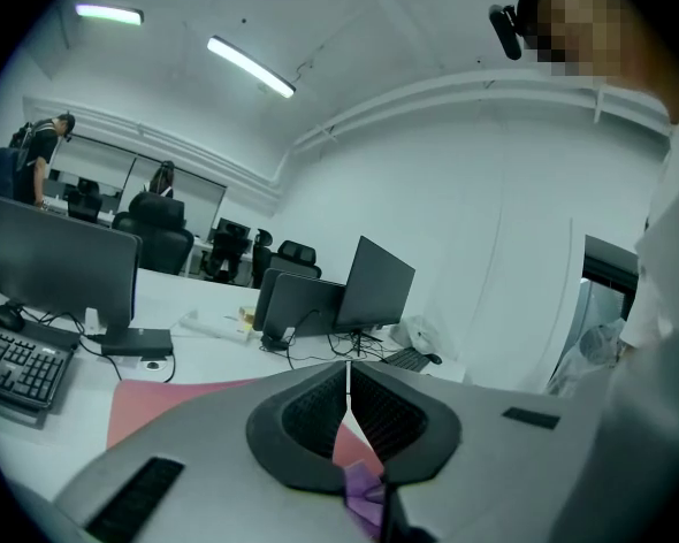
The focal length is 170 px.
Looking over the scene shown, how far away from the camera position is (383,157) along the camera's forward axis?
1753 mm

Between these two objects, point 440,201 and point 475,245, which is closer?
point 475,245

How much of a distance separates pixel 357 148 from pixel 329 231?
1.254 metres

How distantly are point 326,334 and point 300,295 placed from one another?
0.258 metres

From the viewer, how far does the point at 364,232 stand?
67.83 inches

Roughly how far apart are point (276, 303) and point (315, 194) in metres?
2.309

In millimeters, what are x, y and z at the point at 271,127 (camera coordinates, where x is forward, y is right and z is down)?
(2436, -1211, -2512)

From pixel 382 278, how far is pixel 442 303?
2.117ft

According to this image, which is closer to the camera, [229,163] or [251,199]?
[229,163]

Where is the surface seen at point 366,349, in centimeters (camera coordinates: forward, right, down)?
(76.7, 12.6, 36.7)

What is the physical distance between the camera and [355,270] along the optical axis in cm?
62.2

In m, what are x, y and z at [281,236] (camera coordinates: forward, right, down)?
(2.923, -1.009, -0.611)

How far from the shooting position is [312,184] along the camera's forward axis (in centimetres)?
263.8

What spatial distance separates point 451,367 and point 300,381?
3.555 ft

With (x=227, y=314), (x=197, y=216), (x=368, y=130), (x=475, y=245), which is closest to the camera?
(x=227, y=314)

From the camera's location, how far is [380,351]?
30.47 inches

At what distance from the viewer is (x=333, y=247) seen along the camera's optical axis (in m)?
1.993

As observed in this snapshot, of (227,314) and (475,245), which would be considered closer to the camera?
(227,314)

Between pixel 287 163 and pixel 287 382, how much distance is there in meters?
3.578

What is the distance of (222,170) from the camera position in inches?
94.88

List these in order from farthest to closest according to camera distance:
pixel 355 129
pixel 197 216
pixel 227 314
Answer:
pixel 197 216, pixel 355 129, pixel 227 314

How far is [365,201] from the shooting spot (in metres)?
1.801

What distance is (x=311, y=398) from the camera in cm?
7.0
